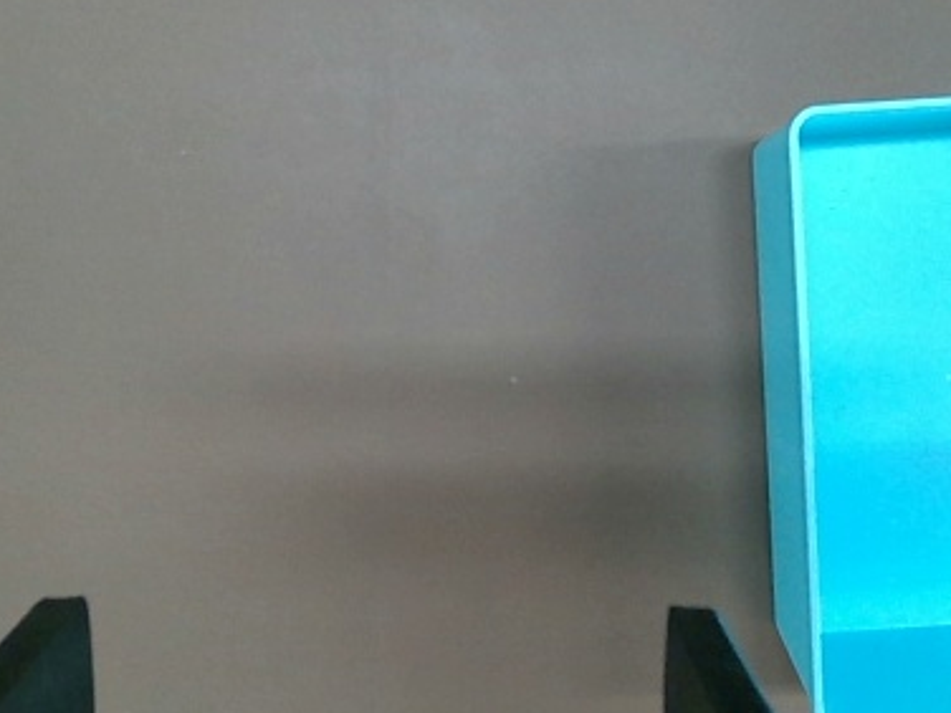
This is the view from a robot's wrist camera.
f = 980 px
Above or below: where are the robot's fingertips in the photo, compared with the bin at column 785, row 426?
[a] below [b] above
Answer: [a]
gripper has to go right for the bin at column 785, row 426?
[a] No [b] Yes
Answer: [b]
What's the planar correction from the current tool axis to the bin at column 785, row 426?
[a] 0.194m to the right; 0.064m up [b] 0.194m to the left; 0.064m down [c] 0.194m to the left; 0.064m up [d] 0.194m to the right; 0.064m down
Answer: [d]
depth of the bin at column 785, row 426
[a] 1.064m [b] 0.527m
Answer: [b]
